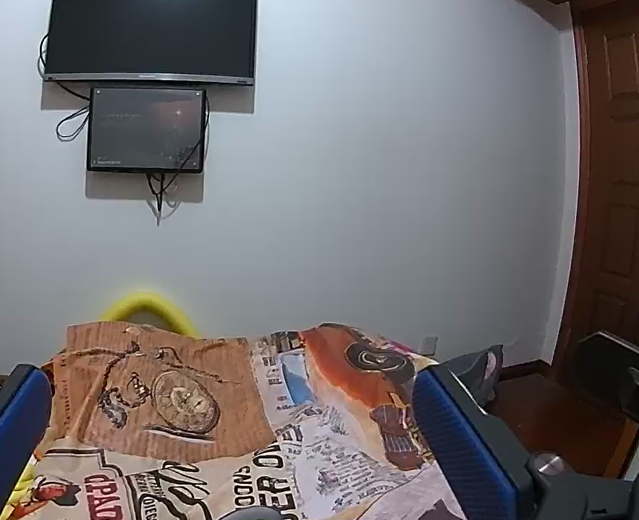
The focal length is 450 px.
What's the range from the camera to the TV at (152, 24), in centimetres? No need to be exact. about 128 centimetres
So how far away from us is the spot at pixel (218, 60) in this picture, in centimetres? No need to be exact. about 139 centimetres
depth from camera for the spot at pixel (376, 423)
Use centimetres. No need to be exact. about 73 centimetres
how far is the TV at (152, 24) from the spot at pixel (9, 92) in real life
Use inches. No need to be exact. about 23 inches
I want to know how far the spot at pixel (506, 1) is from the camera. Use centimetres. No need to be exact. about 185 centimetres
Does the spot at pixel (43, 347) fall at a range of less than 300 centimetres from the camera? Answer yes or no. yes
